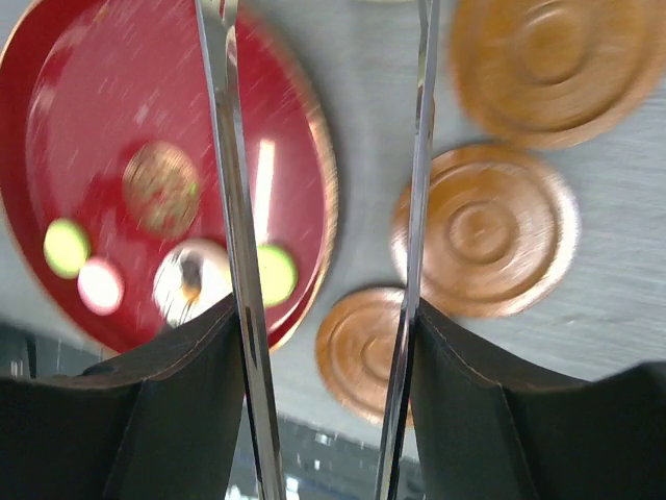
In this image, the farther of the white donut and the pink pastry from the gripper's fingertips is the pink pastry.
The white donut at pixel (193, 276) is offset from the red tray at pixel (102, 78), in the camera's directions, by 7.7 cm to the right, 14.9 cm down and 2.0 cm back.
